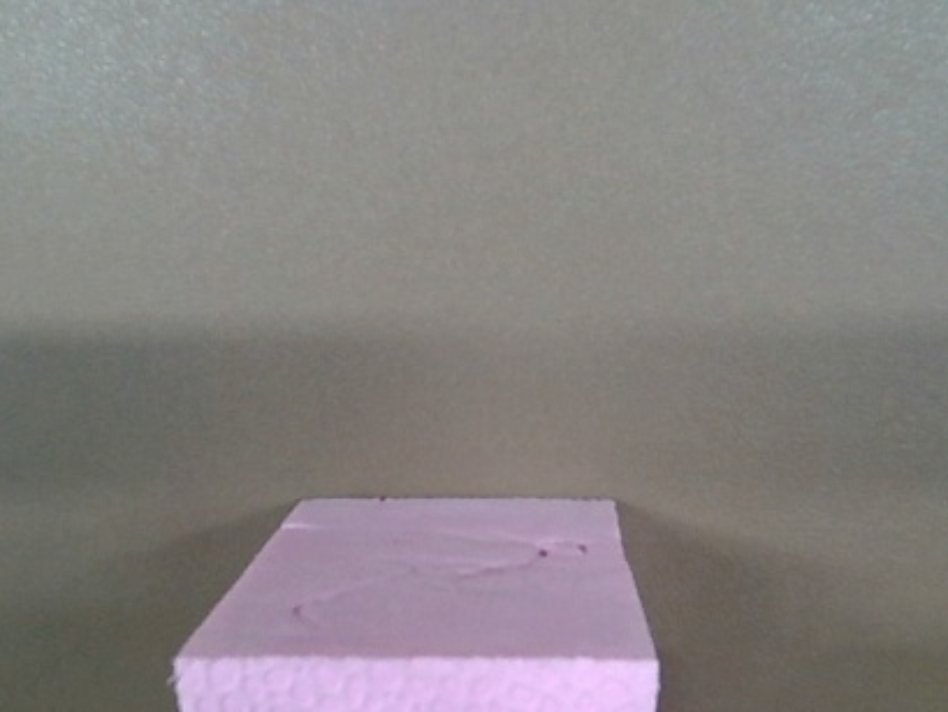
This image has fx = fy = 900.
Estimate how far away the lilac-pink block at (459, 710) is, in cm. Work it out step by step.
Real span: about 6.0 cm
Edges: (181, 710), (654, 710)
Apparent span = 654 - 181 = 473 px
Distance = focal length * real span / apparent span = 900 * 6.0 / 473 = 11.4 cm
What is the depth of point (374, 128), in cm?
15.6
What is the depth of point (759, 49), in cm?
15.2
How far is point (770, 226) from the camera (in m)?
0.159
